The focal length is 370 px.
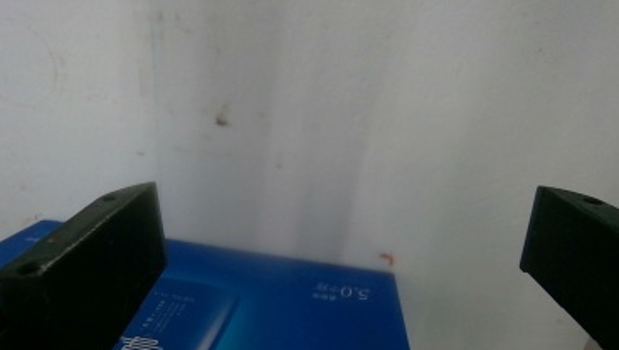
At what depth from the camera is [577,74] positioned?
0.633 ft

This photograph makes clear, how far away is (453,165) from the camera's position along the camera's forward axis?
21.4 centimetres

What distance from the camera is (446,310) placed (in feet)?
0.810

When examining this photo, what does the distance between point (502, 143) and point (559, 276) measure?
0.470 feet

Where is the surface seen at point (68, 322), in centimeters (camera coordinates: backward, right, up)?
(-6.3, -4.2, -2.6)

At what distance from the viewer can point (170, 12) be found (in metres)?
0.199

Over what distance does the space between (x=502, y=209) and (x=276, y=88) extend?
0.153 meters

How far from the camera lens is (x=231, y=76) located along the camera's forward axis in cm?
20.8

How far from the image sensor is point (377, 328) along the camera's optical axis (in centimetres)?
18.7

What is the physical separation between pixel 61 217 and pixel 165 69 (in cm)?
13.2

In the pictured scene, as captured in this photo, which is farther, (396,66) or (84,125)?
(84,125)

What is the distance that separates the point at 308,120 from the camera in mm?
212

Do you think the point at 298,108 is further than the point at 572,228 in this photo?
Yes

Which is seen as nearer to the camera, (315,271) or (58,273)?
(58,273)

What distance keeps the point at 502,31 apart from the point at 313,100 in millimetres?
104

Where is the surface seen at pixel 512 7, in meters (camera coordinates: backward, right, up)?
(-0.185, 0.102, 0.084)

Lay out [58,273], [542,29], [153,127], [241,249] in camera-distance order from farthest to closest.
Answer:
[241,249]
[153,127]
[542,29]
[58,273]

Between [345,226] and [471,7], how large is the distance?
0.457 ft

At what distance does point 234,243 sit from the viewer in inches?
9.56

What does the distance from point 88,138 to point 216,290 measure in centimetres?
12.6

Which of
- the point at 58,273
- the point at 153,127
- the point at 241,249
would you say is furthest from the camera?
the point at 241,249

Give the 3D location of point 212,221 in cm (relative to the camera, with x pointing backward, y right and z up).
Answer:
(-23.9, -6.4, -3.0)

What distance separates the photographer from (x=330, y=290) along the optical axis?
21.2 cm
